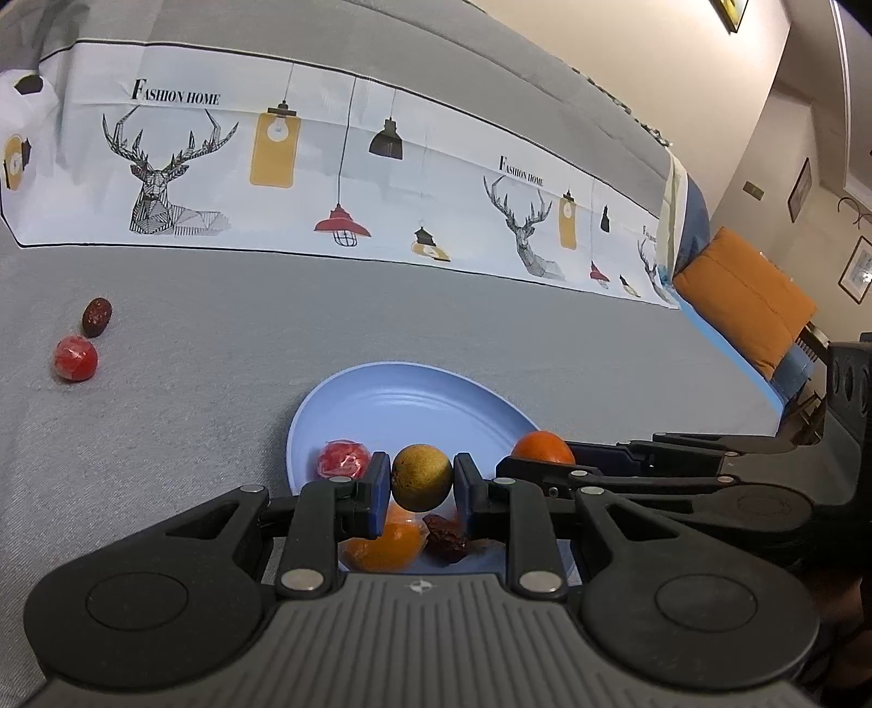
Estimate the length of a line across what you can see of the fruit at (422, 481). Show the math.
Physical span ≈ 2.4 cm
Opposite edges: (422, 444), (422, 511)
Span in the image = 511 - 444 = 67 px
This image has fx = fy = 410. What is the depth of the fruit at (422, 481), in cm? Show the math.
Depth = focal length * physical span / span in the image = 410 * 2.4 / 67 = 14.7 cm
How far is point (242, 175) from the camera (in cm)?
44.8
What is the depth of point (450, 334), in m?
0.434
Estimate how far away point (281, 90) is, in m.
0.444
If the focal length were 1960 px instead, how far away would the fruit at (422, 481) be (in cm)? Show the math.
Depth = focal length * physical span / span in the image = 1960 * 2.4 / 67 = 70.2 cm
